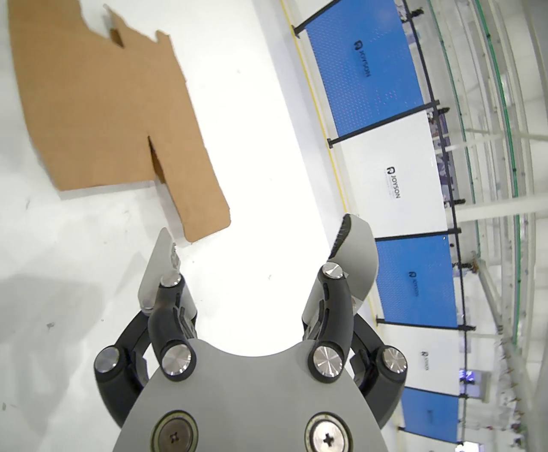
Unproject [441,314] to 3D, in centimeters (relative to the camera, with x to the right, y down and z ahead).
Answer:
(242.3, 126.9, 253.0)

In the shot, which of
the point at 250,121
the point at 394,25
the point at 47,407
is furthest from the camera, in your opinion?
the point at 394,25

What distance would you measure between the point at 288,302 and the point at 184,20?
1.345ft

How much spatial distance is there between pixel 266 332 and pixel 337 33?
3.096 m

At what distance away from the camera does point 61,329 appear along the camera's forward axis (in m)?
0.130

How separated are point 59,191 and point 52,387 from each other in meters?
0.131

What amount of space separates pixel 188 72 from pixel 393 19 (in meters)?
2.853

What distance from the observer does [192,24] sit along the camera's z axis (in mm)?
249

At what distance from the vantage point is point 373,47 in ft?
6.663

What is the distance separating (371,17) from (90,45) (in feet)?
9.740

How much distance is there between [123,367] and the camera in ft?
0.232

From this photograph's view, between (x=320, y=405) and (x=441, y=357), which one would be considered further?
(x=441, y=357)

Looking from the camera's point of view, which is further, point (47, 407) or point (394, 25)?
point (394, 25)

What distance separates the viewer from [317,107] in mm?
2343

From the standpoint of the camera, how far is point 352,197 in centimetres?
278.6

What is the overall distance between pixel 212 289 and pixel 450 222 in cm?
320.4

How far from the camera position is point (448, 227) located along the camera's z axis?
2.336 m

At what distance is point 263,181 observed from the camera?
0.315 metres

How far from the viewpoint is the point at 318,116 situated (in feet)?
7.700

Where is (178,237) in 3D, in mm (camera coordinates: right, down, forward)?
(-82, 18, 203)

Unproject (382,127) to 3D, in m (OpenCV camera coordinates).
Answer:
(1.411, -1.061, 2.268)

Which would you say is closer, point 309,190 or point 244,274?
point 244,274

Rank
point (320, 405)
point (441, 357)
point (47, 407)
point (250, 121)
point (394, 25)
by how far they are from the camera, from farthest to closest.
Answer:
point (441, 357)
point (394, 25)
point (250, 121)
point (47, 407)
point (320, 405)
